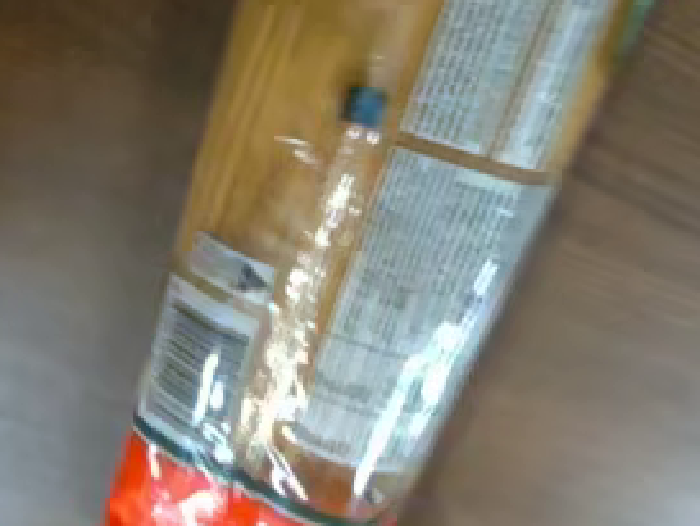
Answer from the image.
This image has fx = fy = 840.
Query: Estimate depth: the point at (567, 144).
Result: I'd estimate 18.5cm.
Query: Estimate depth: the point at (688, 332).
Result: I'd estimate 22.5cm.
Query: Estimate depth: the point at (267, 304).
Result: I'd estimate 19.7cm.
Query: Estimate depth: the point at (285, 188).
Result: I'd estimate 18.6cm.
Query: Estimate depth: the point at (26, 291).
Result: I'd estimate 24.4cm.
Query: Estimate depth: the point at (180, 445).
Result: I'd estimate 21.9cm.
